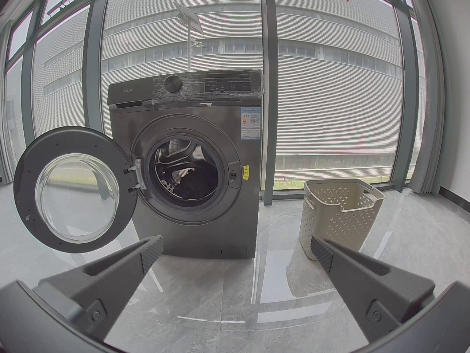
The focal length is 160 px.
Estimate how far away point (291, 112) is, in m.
1.11
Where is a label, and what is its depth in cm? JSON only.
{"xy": [249, 114], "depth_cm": 51.3}
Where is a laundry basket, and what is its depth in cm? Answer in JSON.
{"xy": [339, 212], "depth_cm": 55.9}
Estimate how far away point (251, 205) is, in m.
0.61
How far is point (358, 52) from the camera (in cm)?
94.7
